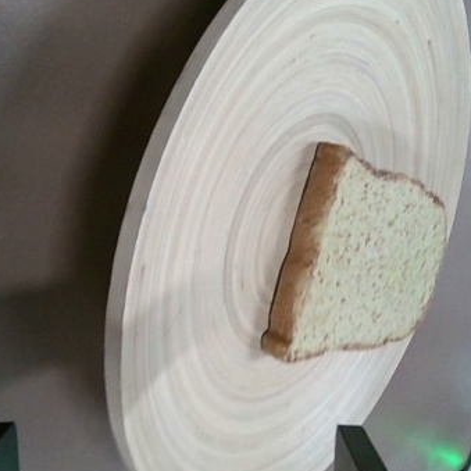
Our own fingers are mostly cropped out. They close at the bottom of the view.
Measured from the fingertips in the gripper frame, the bread at (367,243) lies 10.1 centimeters right, 5.5 centimeters up and 15.3 centimeters forward.
